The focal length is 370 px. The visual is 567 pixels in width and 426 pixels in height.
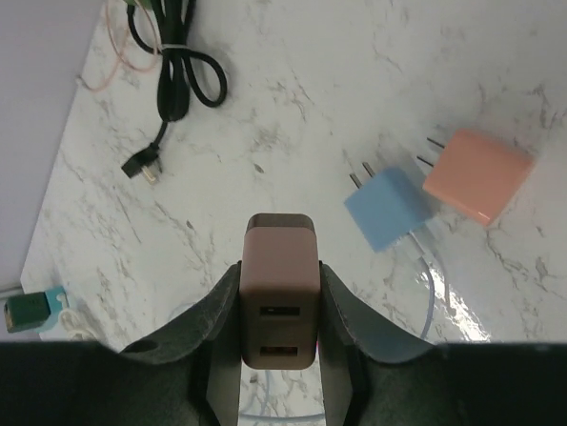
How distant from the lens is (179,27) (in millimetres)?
352

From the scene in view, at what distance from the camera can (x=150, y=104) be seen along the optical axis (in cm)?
44.6

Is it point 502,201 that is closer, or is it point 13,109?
point 502,201

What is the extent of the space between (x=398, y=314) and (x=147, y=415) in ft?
0.819

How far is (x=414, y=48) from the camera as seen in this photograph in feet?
0.787

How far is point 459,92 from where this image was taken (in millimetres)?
225

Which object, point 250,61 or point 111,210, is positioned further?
point 111,210

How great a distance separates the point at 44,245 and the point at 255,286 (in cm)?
81.6

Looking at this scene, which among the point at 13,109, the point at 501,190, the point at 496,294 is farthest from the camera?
the point at 13,109

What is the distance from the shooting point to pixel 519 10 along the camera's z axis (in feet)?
0.660

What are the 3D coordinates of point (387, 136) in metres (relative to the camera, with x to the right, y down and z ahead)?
(0.072, -0.053, 0.259)

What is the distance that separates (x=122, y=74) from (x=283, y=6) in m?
0.272

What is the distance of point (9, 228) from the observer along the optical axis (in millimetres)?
755

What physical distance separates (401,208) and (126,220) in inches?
16.30

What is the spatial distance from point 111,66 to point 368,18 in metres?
0.375

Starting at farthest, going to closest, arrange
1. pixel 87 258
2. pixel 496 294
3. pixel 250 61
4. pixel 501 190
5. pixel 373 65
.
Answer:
pixel 87 258, pixel 250 61, pixel 373 65, pixel 496 294, pixel 501 190

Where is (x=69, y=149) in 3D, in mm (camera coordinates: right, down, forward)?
(-357, -106, 619)

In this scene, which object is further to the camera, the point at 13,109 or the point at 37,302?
the point at 37,302

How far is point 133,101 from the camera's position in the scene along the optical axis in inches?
18.49

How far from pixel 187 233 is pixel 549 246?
34.3 cm

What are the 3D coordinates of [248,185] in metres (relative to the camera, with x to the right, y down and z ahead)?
(-0.033, -0.026, 0.355)

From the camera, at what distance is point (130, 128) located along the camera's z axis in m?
0.483

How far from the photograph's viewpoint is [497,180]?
194 millimetres
